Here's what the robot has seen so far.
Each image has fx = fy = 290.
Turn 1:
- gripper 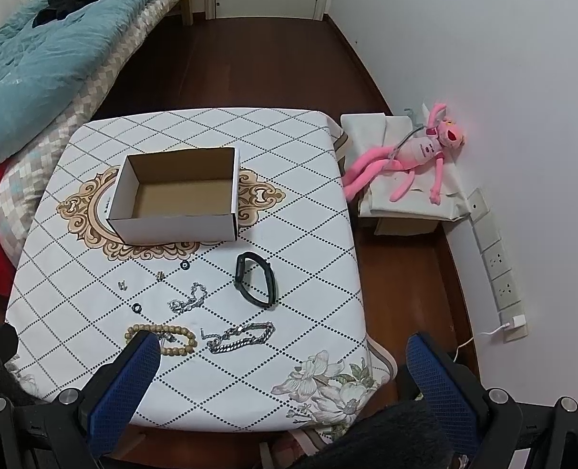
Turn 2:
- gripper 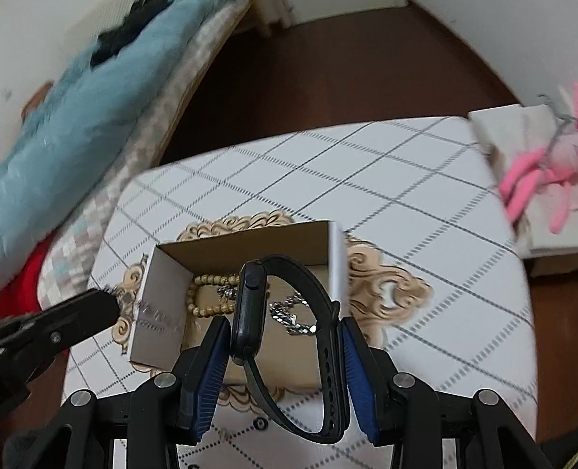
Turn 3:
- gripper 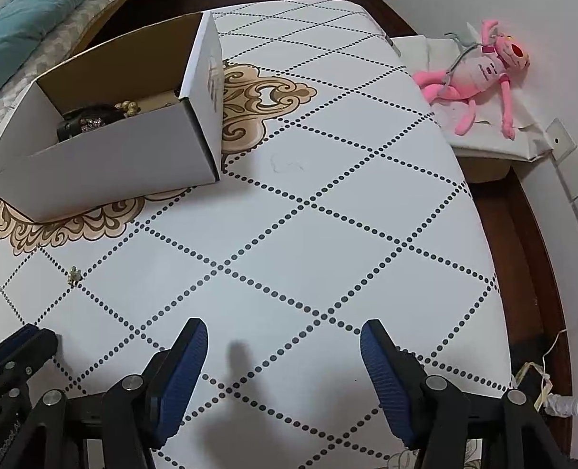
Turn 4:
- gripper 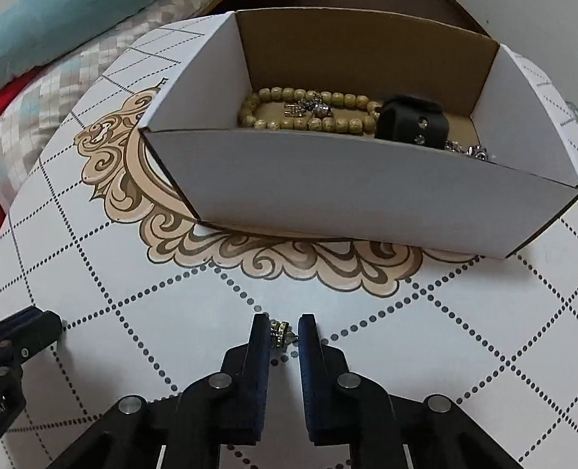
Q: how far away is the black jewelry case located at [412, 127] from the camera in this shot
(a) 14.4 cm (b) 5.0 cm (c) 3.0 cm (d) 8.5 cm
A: (d)
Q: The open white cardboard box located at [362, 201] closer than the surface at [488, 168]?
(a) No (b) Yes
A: (a)
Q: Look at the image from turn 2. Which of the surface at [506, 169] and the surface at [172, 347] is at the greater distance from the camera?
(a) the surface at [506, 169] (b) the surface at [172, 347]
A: (a)
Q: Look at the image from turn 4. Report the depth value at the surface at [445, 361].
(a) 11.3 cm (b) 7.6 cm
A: (a)
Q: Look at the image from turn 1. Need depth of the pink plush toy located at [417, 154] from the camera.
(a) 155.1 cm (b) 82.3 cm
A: (b)
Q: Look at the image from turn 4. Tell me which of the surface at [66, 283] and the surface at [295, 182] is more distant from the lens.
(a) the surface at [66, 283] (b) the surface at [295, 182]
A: (a)
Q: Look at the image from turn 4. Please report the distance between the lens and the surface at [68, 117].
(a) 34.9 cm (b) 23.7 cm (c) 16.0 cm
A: (b)
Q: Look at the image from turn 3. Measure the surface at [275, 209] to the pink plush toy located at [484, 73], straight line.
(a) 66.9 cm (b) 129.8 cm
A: (a)
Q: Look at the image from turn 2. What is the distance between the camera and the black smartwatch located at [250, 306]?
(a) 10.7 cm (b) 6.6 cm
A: (a)
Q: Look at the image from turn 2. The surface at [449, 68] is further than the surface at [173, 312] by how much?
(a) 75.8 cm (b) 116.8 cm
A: (a)
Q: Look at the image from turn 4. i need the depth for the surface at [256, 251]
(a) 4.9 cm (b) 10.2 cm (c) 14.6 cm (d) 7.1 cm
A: (c)
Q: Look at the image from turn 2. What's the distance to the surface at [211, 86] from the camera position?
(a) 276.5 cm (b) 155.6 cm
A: (b)
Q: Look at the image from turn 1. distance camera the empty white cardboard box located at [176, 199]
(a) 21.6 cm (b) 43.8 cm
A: (b)
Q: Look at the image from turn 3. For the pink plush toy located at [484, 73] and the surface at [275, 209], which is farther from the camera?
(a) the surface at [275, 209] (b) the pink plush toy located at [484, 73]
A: (b)
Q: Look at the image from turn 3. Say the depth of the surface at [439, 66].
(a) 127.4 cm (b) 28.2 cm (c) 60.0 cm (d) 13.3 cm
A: (c)
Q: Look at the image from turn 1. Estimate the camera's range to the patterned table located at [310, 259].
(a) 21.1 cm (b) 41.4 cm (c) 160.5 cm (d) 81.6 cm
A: (b)
